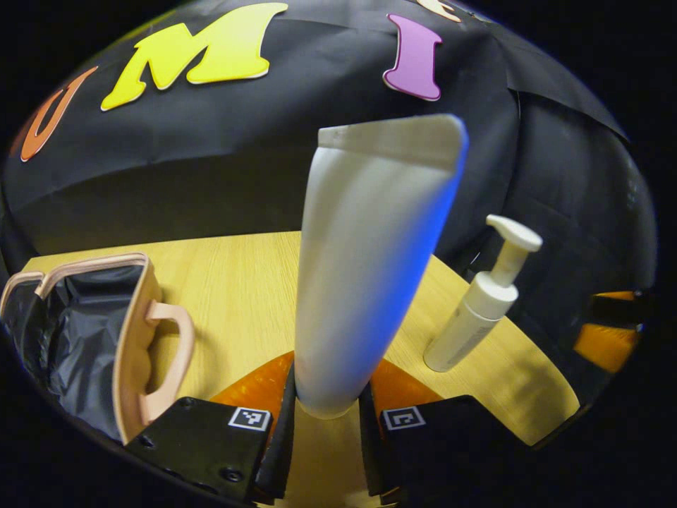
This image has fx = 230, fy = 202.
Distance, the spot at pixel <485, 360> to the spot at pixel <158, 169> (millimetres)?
584 millimeters.
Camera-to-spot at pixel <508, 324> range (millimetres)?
265 millimeters.
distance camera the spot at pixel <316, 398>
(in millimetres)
88 millimeters.
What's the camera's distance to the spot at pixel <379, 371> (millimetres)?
107 millimeters.
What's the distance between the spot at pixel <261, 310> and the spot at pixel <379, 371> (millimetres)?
191 millimeters.
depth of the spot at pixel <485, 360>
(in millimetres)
205 millimeters.
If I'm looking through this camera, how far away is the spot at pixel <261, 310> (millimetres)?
256 millimeters.
